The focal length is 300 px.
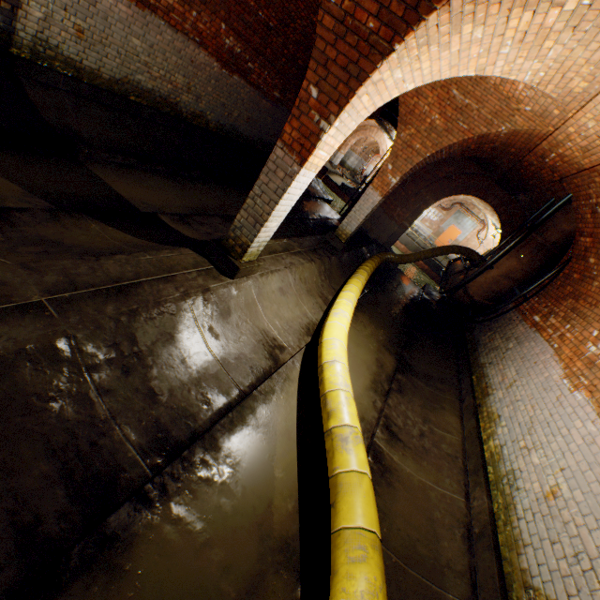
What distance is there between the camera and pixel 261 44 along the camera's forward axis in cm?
777

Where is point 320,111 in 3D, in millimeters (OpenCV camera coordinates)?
(225, -2104, 3342)

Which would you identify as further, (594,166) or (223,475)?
(594,166)

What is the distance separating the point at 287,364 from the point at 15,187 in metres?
4.25

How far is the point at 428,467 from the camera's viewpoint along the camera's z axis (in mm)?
4340

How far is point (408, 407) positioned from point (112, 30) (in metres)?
8.70

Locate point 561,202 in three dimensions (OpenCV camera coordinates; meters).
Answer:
(5.65, -2.12, 6.49)

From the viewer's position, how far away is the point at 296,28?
25.3 feet

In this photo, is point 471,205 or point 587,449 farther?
point 471,205

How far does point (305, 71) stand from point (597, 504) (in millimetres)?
11652

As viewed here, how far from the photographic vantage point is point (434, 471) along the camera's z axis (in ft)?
14.1

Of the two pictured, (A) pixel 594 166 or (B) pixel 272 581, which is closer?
(B) pixel 272 581

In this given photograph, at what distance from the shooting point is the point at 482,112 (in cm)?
571

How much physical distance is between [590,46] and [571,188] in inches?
174

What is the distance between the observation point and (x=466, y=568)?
3.14m

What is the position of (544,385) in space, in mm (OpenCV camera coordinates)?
(3867, 1358, 4750)

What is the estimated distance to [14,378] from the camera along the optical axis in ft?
6.80

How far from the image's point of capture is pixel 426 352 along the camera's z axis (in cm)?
788

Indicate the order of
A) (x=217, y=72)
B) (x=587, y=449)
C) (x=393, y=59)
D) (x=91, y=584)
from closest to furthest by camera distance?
(x=91, y=584) < (x=393, y=59) < (x=587, y=449) < (x=217, y=72)

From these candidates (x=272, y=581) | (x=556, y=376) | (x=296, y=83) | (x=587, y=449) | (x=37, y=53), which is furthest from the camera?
(x=296, y=83)

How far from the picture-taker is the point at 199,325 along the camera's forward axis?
3.56 metres

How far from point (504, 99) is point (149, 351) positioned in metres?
6.72

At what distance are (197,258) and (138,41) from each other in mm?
5075
